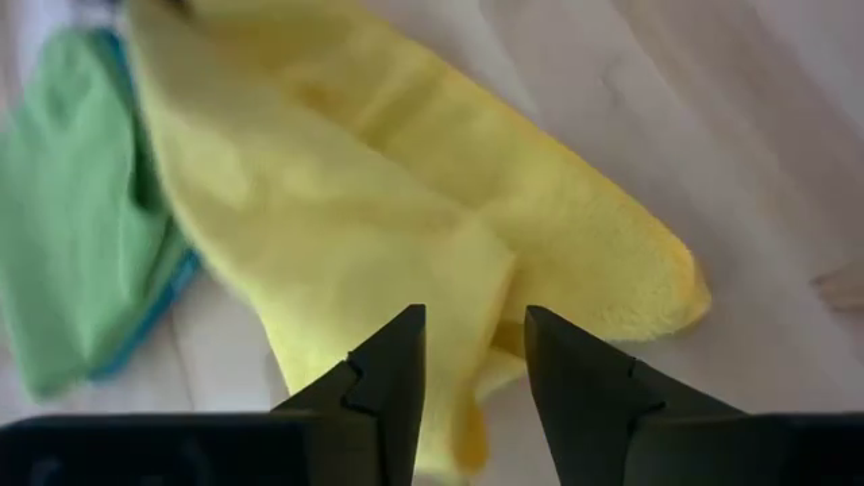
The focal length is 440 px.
> With 12 o'clock as straight ahead, which is closer to the direction of the green towel near 95,247 for a viewer at the camera looking where it looks: 3 o'clock or 9 o'clock?
9 o'clock
> To drag the green towel near 95,247 away from the centre of the photo, which way should it be pulled, right or left?
left
